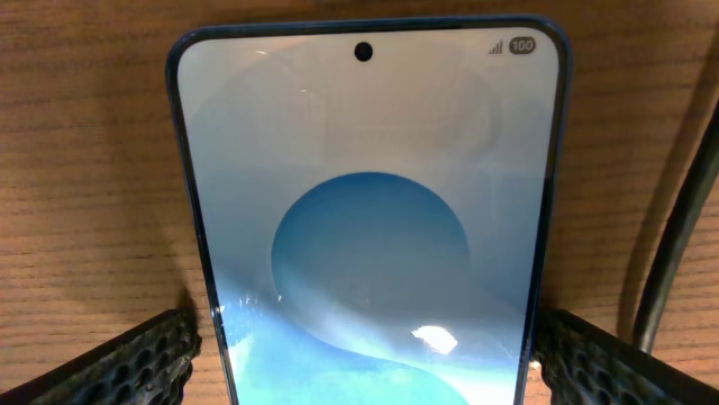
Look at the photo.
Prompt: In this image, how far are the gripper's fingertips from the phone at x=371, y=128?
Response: About 54 millimetres

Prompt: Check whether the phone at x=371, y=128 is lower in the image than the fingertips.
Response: No

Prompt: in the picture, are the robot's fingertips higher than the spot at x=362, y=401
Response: Yes

